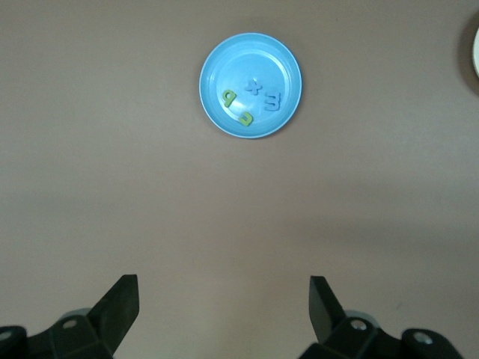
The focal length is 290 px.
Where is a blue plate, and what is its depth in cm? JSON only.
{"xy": [232, 63], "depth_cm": 57.6}
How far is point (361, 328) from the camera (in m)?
0.101
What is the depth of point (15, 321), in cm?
70.0
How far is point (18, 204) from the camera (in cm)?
66.1
